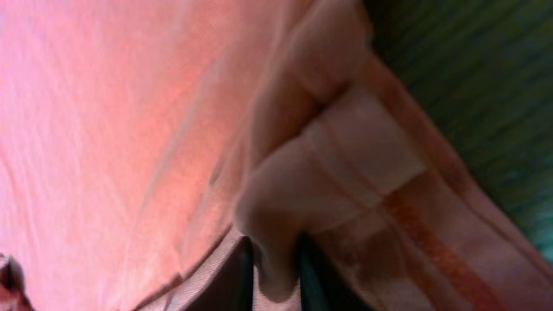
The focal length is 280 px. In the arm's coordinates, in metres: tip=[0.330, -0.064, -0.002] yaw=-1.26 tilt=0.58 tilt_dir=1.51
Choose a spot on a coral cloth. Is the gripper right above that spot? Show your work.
Coral cloth: at (147, 83)
Where the gripper would land: (279, 251)
Offset right in the picture ≈ -0.071 m
Offset up in the picture ≈ 0.057 m
Picture right, in the arm's axes = (cos(yaw), sin(yaw)) = (cos(-1.26), sin(-1.26)) = (0.306, -0.952)
Picture up, in the arm's axes = (-sin(yaw), cos(yaw)) = (0.952, 0.306)
Move = offset right × picture right + offset up × picture up = -0.071 × (0.306, -0.952) + 0.057 × (0.952, 0.306) = (0.033, 0.085) m
Goal = tip + move = (0.330, -0.064) + (0.033, 0.085) = (0.363, 0.021) m
Distance to move = √(0.033² + 0.085²) = 0.091 m
Lined up (within 0.02 m)? 0.091 ≥ 0.02, so no
